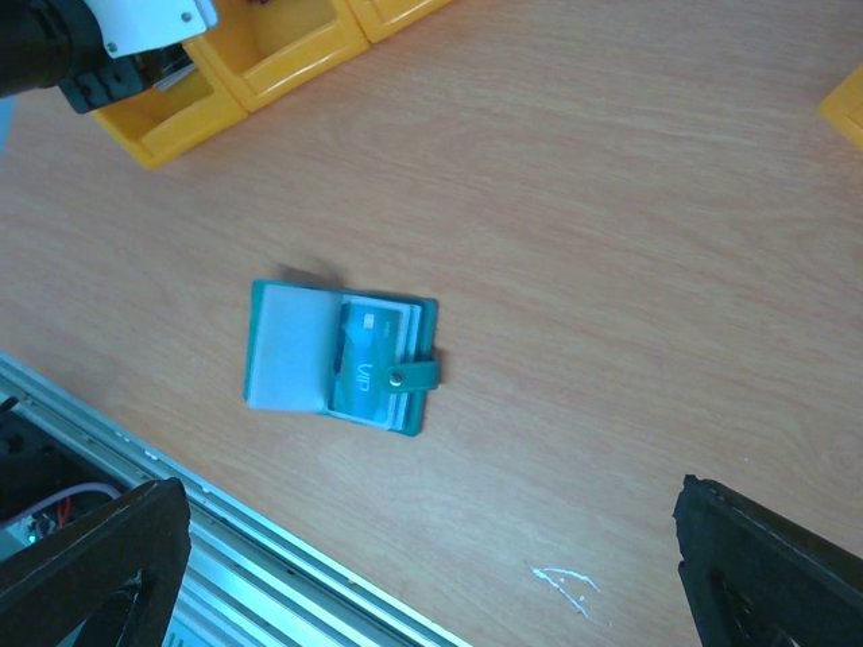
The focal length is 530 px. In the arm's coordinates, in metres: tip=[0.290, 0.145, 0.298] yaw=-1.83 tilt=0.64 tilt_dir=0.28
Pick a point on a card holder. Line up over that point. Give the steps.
Card holder: pixel (340, 353)
Where the gripper would land: (581, 403)
Error right in the picture: about -0.182 m
Error up in the picture: about 0.035 m
Picture right, in the arm's axes = (cos(yaw), sin(yaw)) = (cos(-1.83), sin(-1.83)) = (-0.256, -0.967)
Picture up, in the arm's axes = (-sin(yaw), cos(yaw)) = (0.967, -0.256)
Move = error right * picture right + error up * picture up = -0.182 * (-0.256, -0.967) + 0.035 * (0.967, -0.256) = (0.080, 0.167) m
Target = tip + move = (0.290, 0.145) + (0.080, 0.167) = (0.370, 0.312) m
Distance to move = sqrt(0.080^2 + 0.167^2) = 0.185 m
Lined up to begin with (within 0.02 m)? 0.185 >= 0.02, so no
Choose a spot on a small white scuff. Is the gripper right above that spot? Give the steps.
Small white scuff: pixel (541, 573)
Where the gripper would land: (581, 403)
Error right in the picture: about -0.029 m
Error up in the picture: about -0.120 m
Picture right, in the arm's axes = (cos(yaw), sin(yaw)) = (cos(-1.83), sin(-1.83)) = (-0.256, -0.967)
Picture up, in the arm's axes = (-sin(yaw), cos(yaw)) = (0.967, -0.256)
Move = error right * picture right + error up * picture up = -0.029 * (-0.256, -0.967) + (-0.120) * (0.967, -0.256) = (-0.109, 0.059) m
Target = tip + move = (0.290, 0.145) + (-0.109, 0.059) = (0.181, 0.204) m
Distance to move = sqrt((-0.109)^2 + 0.059^2) = 0.124 m
Lined up (within 0.02 m)? 0.124 >= 0.02, so no
